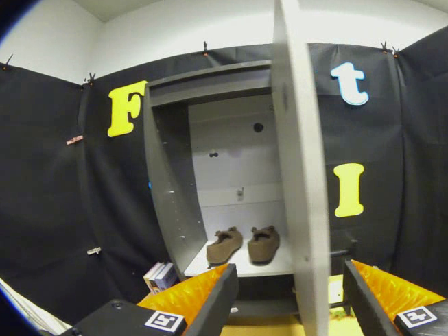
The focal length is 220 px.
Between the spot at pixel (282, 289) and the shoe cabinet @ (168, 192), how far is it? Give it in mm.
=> 549 millimeters
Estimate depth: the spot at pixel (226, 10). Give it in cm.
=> 95.4 centimeters
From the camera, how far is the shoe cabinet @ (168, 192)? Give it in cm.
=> 63.9 centimeters
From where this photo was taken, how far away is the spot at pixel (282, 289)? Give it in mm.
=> 683 millimeters
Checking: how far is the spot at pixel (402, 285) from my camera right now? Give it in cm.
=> 7.1 centimeters
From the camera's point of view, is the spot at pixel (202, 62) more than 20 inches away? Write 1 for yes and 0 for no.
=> 1
